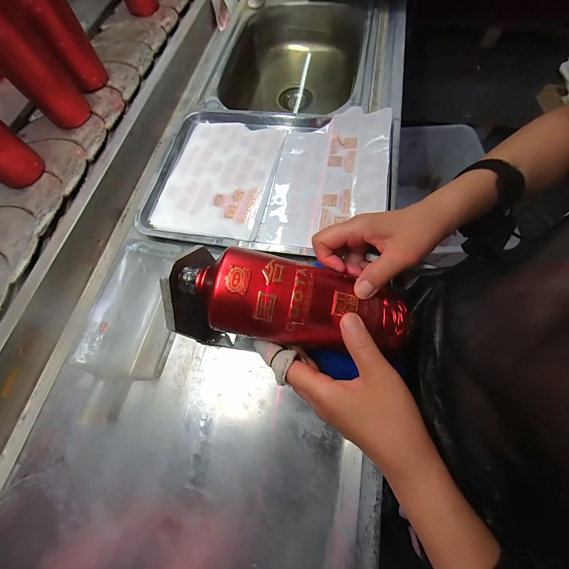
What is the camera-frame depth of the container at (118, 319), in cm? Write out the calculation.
Edge pixels: (169, 243), (90, 424)
Actual span across the view ~ 25.5 cm
Apparent span = sqrt((169 - 90)**2 + (424 - 243)**2) = 197 px
Focal length ~ 250 px
Depth = focal length * actual span / apparent span = 250 * 25.5 / 197 = 32.4 cm
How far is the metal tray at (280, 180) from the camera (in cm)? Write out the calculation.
Edge pixels: (155, 183), (387, 194)
Actual span across the view ~ 38.2 cm
Apparent span = sqrt((387 - 155)**2 + (194 - 183)**2) = 232 px
Depth = focal length * actual span / apparent span = 250 * 38.2 / 232 = 41.2 cm
